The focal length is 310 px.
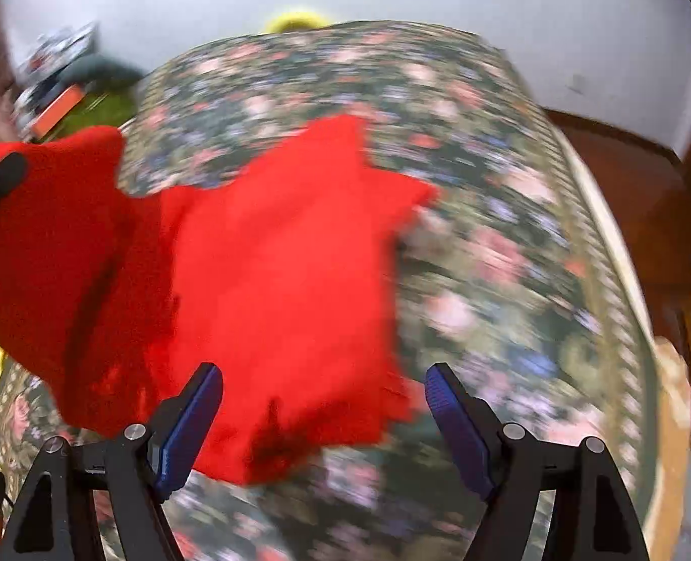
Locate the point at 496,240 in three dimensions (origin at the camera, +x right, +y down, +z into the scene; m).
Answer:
(0.132, -0.035, 0.246)

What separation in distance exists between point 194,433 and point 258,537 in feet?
0.388

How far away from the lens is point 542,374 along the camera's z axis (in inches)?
7.18

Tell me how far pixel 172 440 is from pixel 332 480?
12.5 centimetres

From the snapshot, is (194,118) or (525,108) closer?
(525,108)

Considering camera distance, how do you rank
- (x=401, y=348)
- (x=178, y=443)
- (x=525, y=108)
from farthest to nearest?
(x=525, y=108) → (x=401, y=348) → (x=178, y=443)

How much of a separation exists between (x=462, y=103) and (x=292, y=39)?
39.0cm

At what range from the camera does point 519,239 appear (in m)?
0.249

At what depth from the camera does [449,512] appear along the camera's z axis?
14.5 cm

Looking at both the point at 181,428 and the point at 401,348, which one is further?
the point at 401,348

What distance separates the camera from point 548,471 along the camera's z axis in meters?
0.057

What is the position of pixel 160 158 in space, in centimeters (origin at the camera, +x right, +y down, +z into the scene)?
(-31.2, -21.5, 43.3)

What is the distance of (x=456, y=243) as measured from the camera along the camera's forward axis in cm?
24.3

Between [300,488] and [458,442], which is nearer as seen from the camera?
[458,442]

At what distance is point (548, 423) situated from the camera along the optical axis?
164 millimetres

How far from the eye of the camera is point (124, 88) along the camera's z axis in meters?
1.127

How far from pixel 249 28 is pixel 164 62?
0.511m

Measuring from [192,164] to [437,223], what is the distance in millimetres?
395

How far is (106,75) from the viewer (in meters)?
0.934

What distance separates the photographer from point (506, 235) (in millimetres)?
250

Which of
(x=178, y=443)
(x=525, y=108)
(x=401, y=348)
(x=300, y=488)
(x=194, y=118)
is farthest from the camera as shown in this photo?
(x=194, y=118)

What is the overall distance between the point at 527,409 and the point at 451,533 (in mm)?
97

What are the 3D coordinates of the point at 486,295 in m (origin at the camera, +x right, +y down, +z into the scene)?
(0.110, 0.011, 0.223)
